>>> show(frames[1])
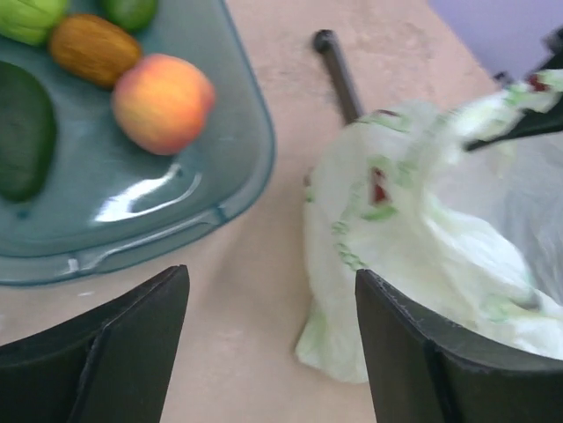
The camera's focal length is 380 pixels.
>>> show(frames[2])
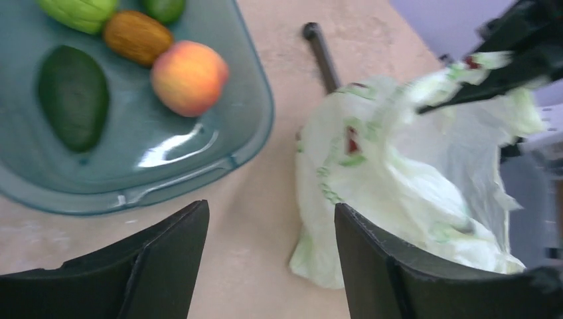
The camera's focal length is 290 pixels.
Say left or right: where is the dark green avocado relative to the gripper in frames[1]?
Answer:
left
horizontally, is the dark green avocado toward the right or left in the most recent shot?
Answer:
left
